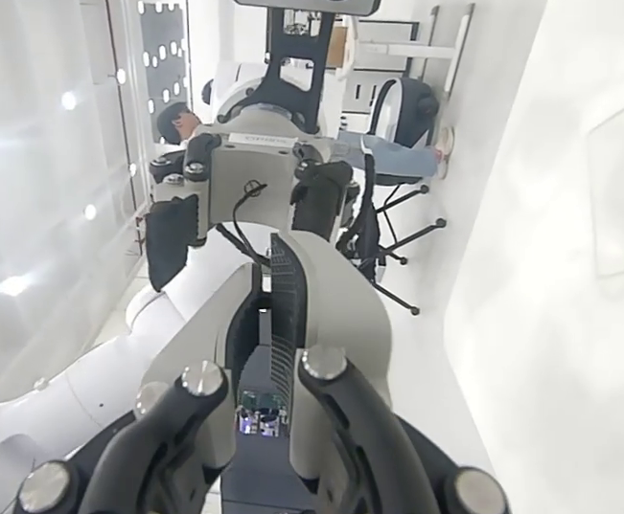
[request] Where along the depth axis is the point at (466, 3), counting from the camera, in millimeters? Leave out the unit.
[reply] 2538
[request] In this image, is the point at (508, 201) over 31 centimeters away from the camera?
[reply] Yep
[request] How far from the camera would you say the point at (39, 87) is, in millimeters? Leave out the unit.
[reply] 4563
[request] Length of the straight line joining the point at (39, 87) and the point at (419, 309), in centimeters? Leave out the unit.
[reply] 476.7
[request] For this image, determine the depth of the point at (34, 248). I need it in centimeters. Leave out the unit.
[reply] 454.1
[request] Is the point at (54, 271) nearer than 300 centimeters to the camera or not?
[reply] Nope
